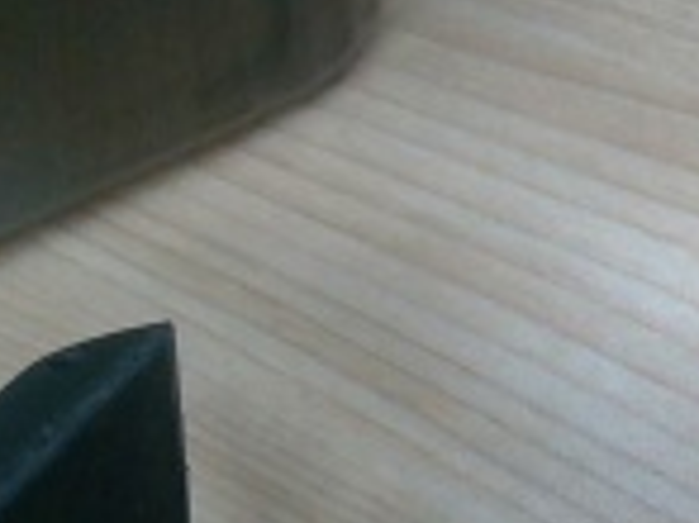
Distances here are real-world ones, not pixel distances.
Prompt: What's the spatial distance between the spot at pixel x=40, y=449 and the spot at pixel x=582, y=97? Reply in plain English.
Response: Between the spot at pixel x=40, y=449 and the spot at pixel x=582, y=97, the distance is 117 millimetres.

Prompt: Distance from camera: which is greater, the spot at pixel x=682, y=468 or the spot at pixel x=40, y=449? Reply in plain English.
Response: Between the spot at pixel x=40, y=449 and the spot at pixel x=682, y=468, the one that lies farther from the camera is the spot at pixel x=682, y=468.

Prompt: Find out if the spot at pixel x=577, y=87 is farther than 400 millimetres from the camera
Response: No.

Prompt: What's the extra depth of the spot at pixel x=582, y=97 beyond the spot at pixel x=458, y=435? Reply in plain English.
Response: Along the viewing axis, the spot at pixel x=582, y=97 lies beyond the spot at pixel x=458, y=435 by 36 millimetres.

Prompt: Depth estimate for the spot at pixel x=658, y=420, please. Reply in plain English.
Response: In this image, the depth of the spot at pixel x=658, y=420 is roughly 127 millimetres.

Prompt: Let me know the depth of the spot at pixel x=649, y=397. Reply in plain English.
Response: In this image, the depth of the spot at pixel x=649, y=397 is roughly 130 millimetres.

Prompt: What's the 3D distance the spot at pixel x=458, y=435 to the spot at pixel x=649, y=397? Reply in plain English.
Response: Between the spot at pixel x=458, y=435 and the spot at pixel x=649, y=397, the distance is 25 millimetres.

Prompt: distance from the spot at pixel x=577, y=87 to the spot at pixel x=682, y=468? Reply in plain English.
Response: The distance from the spot at pixel x=577, y=87 to the spot at pixel x=682, y=468 is 70 millimetres.

